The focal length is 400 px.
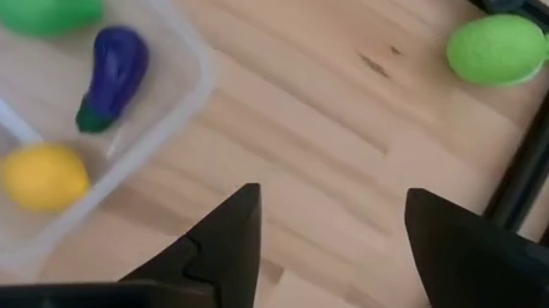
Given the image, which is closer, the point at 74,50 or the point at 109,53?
the point at 109,53

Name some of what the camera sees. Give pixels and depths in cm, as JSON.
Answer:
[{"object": "purple eggplant", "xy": [113, 76], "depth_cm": 25.8}, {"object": "light green fruit", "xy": [497, 50], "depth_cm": 26.8}, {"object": "yellow lemon", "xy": [45, 177], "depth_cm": 25.3}]

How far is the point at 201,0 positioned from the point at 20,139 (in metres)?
0.161

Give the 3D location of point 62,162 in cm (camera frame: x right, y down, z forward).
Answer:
(-13.2, 0.5, 25.8)

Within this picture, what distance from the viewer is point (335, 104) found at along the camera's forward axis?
12.00 inches

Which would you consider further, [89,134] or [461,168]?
[461,168]

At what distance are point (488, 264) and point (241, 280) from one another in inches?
1.78

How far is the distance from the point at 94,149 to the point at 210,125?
8.3 cm

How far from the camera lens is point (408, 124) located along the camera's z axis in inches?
12.18

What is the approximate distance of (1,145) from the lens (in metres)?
0.289

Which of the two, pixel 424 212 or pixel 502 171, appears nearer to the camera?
pixel 424 212

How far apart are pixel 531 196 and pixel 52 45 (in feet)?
1.215

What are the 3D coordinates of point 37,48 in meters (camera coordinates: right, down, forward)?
(-0.166, -0.074, 0.288)

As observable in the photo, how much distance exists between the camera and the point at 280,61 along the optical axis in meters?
0.301

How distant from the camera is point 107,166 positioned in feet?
0.968

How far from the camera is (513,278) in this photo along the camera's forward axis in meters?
0.064

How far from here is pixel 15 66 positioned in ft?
0.943

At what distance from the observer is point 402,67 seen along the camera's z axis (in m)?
0.308
